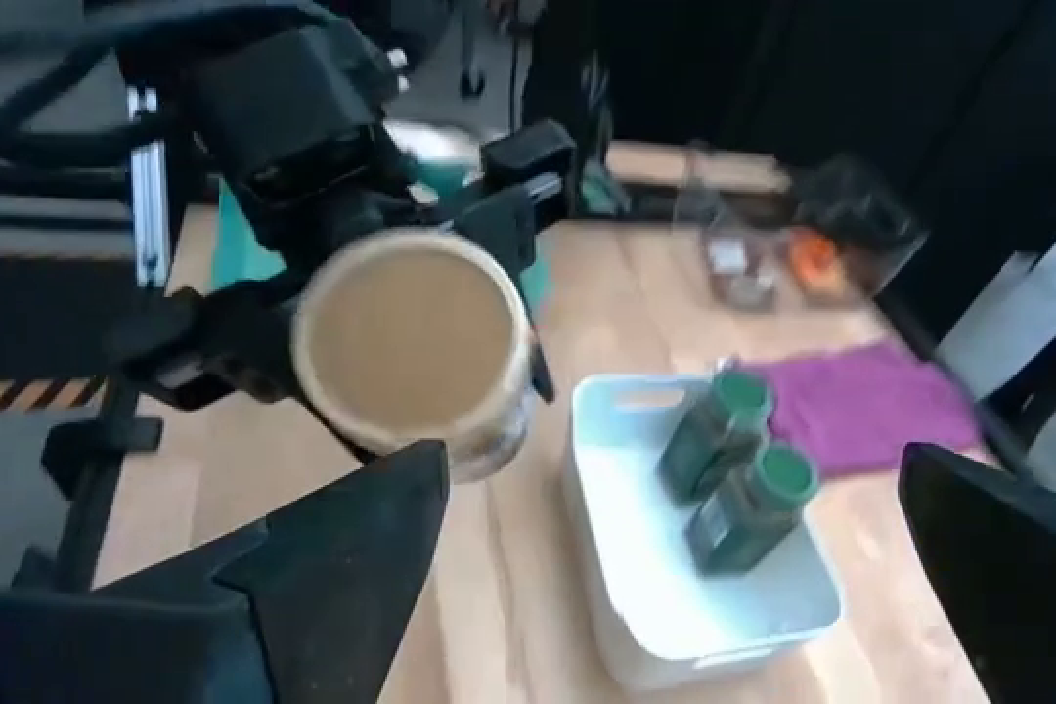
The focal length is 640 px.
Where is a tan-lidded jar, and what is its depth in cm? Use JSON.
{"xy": [411, 331], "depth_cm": 17.3}
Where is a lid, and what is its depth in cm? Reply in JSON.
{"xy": [781, 472], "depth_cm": 39.2}
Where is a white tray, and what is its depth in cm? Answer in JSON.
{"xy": [691, 626], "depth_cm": 42.1}
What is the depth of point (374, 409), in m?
0.17
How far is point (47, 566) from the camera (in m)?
0.35
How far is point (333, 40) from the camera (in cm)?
19.9
